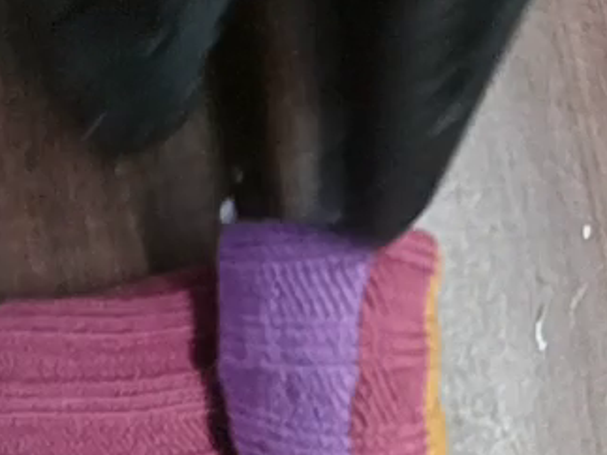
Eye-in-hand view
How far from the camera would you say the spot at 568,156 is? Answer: about 11.6 cm
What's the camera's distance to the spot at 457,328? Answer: about 10.7 cm
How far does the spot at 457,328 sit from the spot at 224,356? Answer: about 4.5 cm
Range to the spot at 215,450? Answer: about 8.6 cm
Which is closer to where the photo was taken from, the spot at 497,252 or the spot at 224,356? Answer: the spot at 224,356
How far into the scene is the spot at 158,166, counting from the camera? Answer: about 9.8 cm
